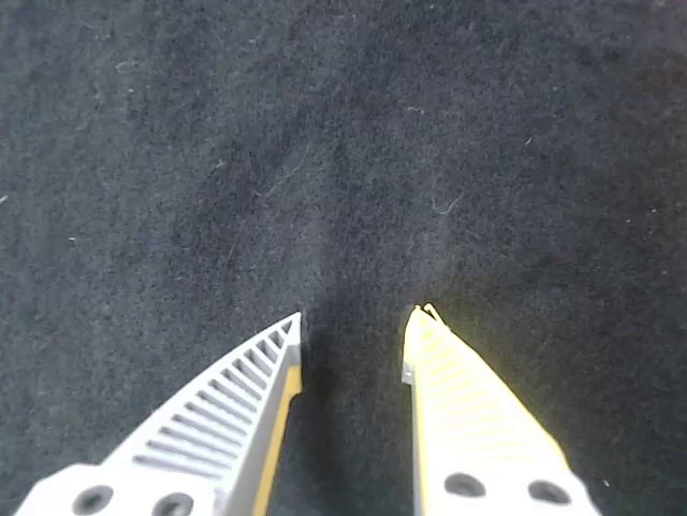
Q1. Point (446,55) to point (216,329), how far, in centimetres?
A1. 10.2

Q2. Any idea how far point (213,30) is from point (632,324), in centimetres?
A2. 14.4

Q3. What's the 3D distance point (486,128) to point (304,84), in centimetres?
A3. 5.4

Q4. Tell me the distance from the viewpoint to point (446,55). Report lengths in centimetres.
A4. 14.1

